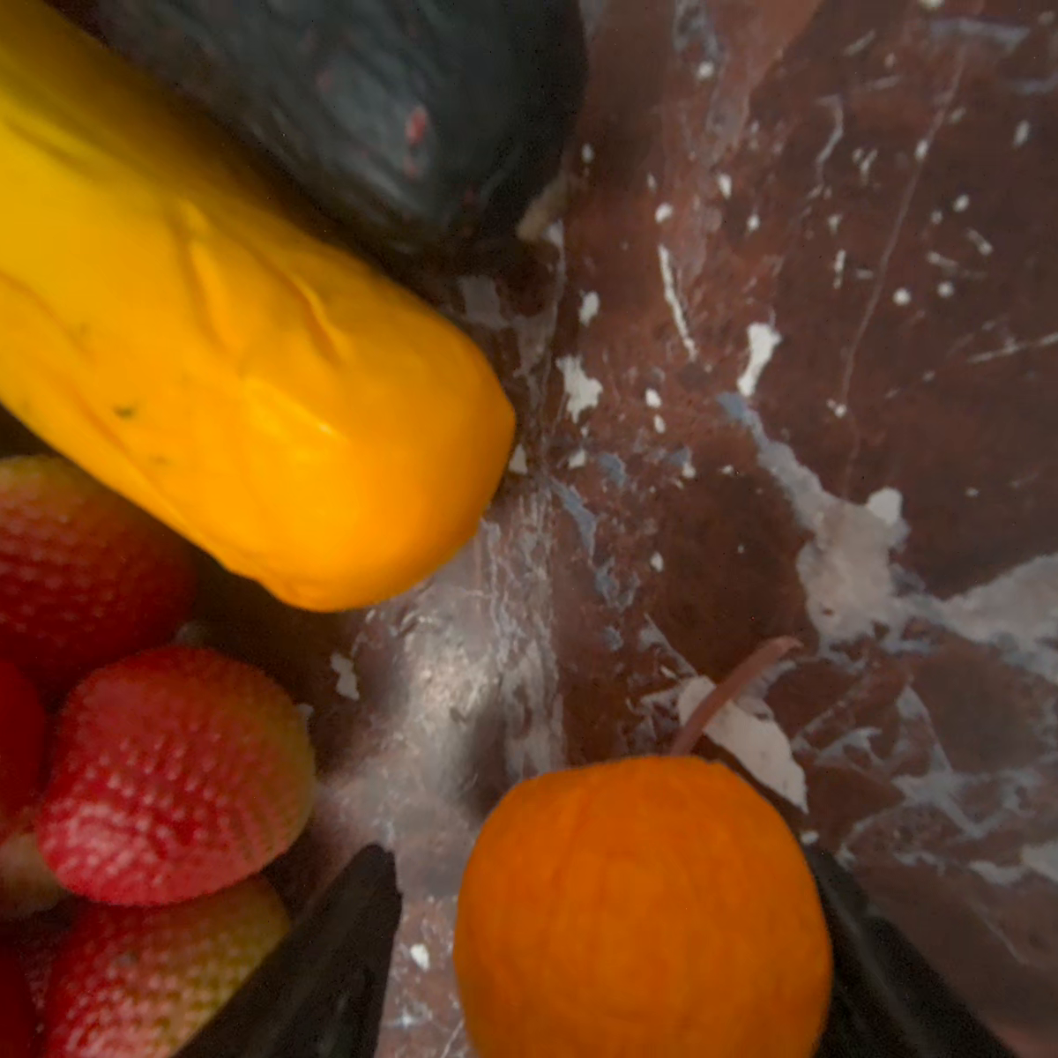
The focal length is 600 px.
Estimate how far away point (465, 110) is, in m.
0.063
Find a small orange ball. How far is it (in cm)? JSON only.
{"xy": [638, 938], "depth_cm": 6.3}
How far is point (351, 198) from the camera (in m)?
0.066
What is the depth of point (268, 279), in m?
0.063
